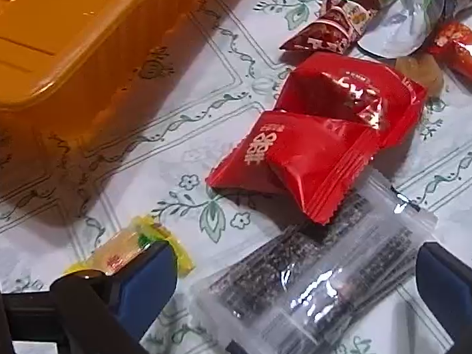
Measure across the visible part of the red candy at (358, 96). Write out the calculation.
True size ≈ 5.5 cm
Opposite edges: (292, 72), (418, 119)
Size in the image = √((418 - 292)² + (119 - 72)²) = 134 px
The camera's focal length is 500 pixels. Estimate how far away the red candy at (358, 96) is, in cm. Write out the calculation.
Depth = focal length × true size / size in the image = 500 × 5.5 / 134 = 20.5 cm
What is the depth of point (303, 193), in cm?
16.5
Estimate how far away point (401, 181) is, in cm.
20.7
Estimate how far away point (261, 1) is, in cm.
27.6
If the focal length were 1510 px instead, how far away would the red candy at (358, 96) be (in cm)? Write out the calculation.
Depth = focal length × true size / size in the image = 1510 × 5.5 / 134 = 62.0 cm
